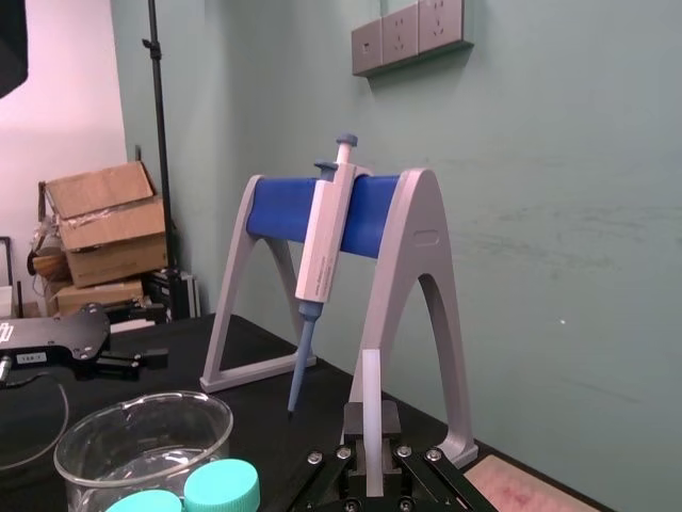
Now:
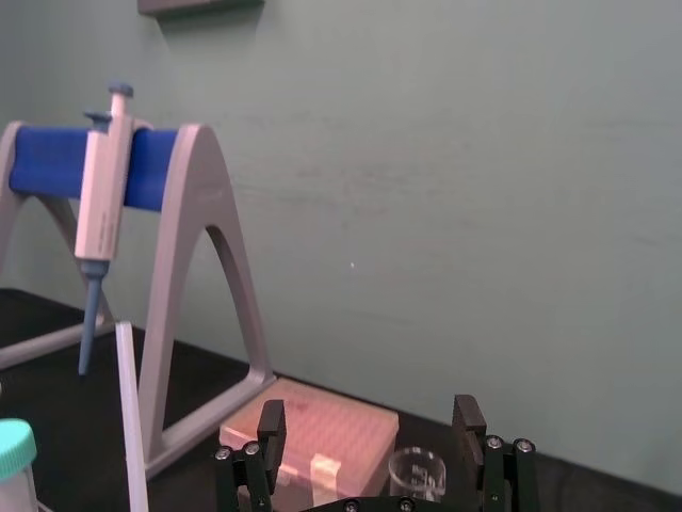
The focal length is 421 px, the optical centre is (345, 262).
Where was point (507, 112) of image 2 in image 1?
out of view
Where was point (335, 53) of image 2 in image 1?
[552, 86]
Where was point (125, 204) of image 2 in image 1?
[341, 248]
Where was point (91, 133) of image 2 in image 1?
[318, 182]
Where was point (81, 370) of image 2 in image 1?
[290, 406]
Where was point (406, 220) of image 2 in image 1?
[643, 272]
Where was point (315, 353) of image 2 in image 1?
[512, 418]
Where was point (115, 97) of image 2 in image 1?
[342, 147]
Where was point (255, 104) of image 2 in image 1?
[458, 146]
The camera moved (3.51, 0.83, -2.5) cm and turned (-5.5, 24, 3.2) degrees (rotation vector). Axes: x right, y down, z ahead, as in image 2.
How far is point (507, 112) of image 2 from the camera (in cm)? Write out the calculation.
Match in image 1: out of view, so can't triangulate
Depth by eye ~ 57.3 cm
